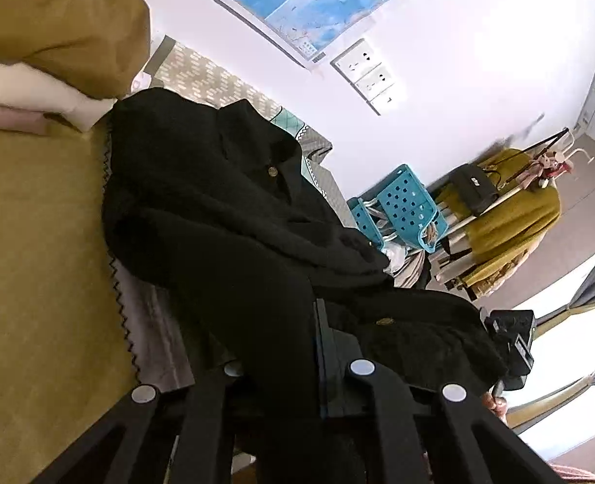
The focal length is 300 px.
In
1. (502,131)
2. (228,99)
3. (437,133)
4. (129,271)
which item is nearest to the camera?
(129,271)

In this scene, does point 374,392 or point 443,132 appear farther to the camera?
point 443,132

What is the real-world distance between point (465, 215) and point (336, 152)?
71.8 cm

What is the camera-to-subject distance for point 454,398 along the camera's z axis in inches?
2.56

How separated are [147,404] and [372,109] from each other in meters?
0.731

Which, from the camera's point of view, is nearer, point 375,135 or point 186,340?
point 186,340

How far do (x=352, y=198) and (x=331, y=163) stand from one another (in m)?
0.272

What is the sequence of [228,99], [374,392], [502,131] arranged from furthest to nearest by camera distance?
[502,131], [228,99], [374,392]

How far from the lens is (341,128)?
0.690m

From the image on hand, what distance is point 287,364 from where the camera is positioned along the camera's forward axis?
0.274 ft

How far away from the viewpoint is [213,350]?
9.01 inches

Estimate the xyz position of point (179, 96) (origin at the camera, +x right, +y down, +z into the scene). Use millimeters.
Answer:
(-133, -162, 288)

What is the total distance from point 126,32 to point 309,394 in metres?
0.307

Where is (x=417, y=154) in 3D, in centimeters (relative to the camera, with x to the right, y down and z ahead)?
(41.2, -29.7, 93.2)

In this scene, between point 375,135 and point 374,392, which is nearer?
point 374,392

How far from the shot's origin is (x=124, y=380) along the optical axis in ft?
0.518

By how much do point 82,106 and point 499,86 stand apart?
1065 millimetres

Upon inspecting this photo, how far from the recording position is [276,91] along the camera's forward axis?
0.523 meters

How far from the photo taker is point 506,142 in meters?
1.096

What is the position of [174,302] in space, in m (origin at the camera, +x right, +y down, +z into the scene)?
(-0.099, 0.049, 0.224)

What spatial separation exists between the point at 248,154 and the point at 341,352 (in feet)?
1.155

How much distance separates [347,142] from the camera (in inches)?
29.50

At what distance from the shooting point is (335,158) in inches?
31.39
